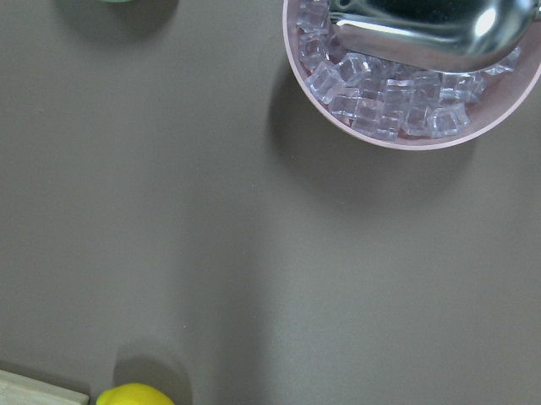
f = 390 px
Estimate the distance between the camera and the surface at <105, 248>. Roughly 40.0 centimeters.
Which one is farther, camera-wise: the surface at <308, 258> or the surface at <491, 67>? The surface at <308, 258>, I'd say.
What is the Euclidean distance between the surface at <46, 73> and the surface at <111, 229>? It comes to 17.5 centimeters.
